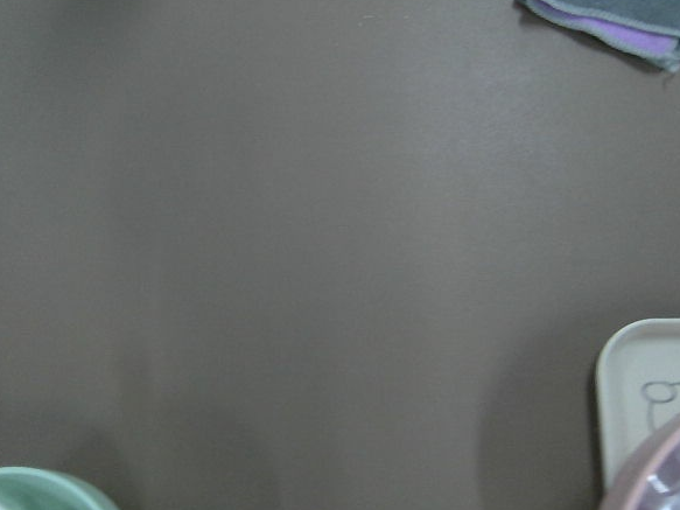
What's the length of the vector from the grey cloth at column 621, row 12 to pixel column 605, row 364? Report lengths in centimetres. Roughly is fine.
approx 24 centimetres
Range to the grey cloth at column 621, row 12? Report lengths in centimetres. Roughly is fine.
Roughly 37 centimetres.
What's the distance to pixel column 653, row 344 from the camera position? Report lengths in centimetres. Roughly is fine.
I'd say 32 centimetres.
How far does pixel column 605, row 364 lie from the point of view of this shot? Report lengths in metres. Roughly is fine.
About 0.31 metres.
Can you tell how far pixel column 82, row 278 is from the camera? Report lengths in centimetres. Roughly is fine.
Somewhere near 36 centimetres.
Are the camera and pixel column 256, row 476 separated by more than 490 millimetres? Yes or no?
No
